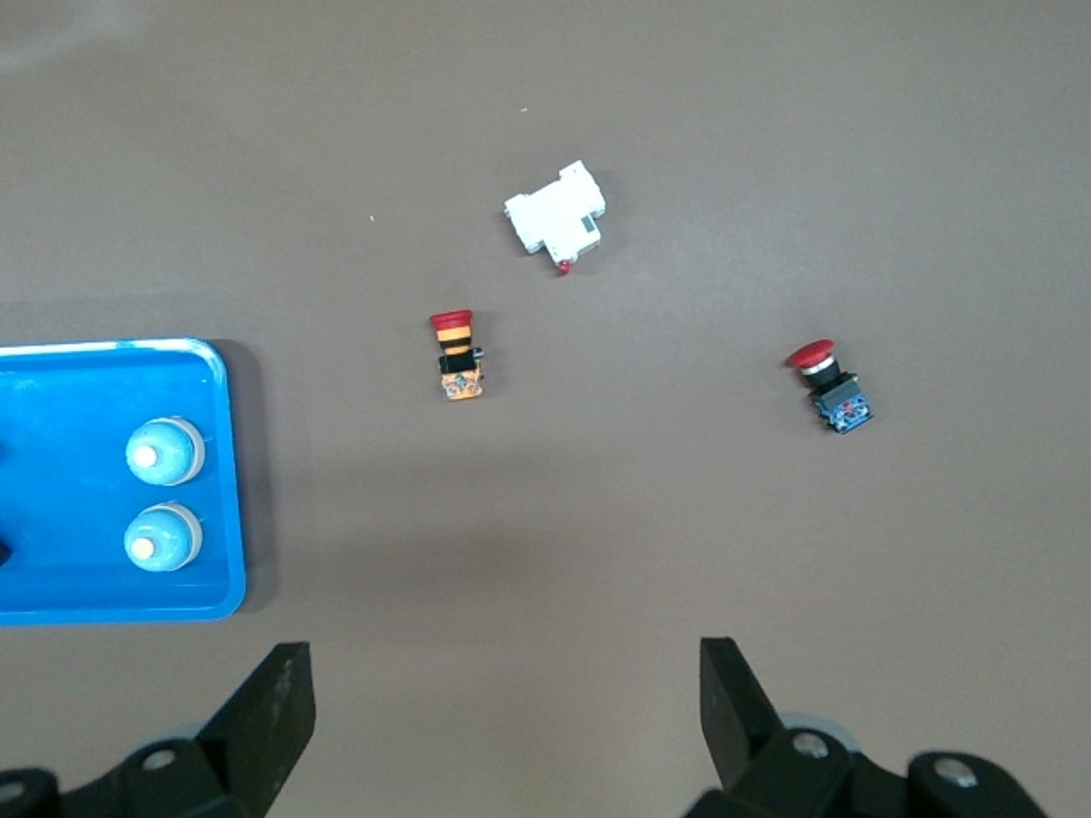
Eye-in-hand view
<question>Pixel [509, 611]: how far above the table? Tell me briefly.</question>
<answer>Its height is 0 millimetres.</answer>
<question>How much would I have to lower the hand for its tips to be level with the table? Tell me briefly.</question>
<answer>The tips are 444 millimetres up.</answer>
